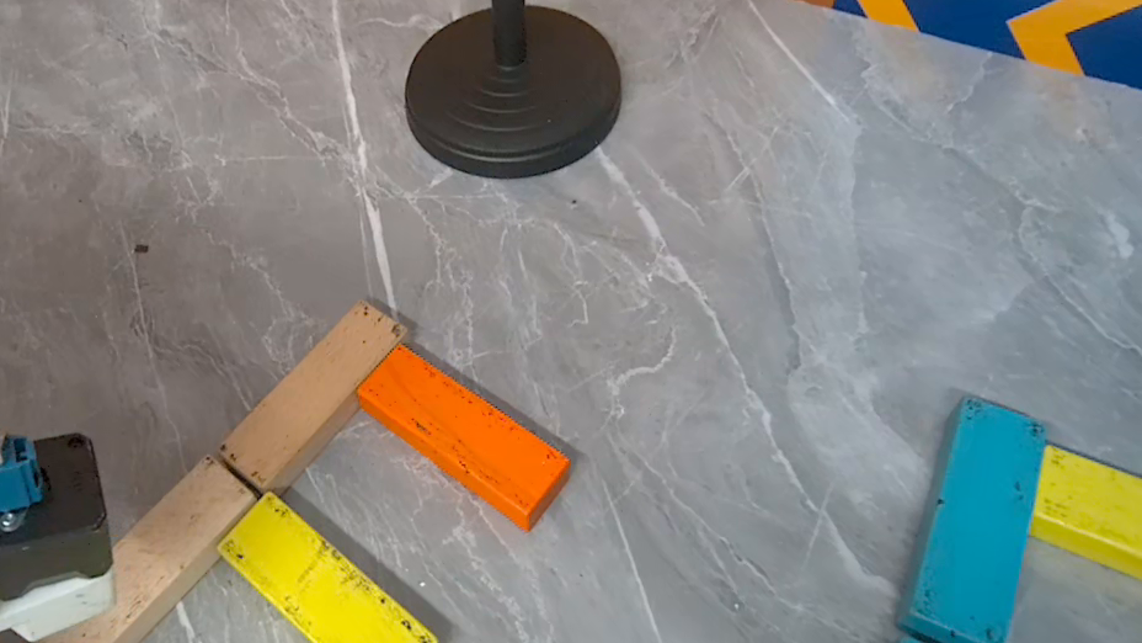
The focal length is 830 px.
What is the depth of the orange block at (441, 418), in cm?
34.6
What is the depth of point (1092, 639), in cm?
28.3
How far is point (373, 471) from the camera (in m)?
0.345
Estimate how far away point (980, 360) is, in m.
0.343
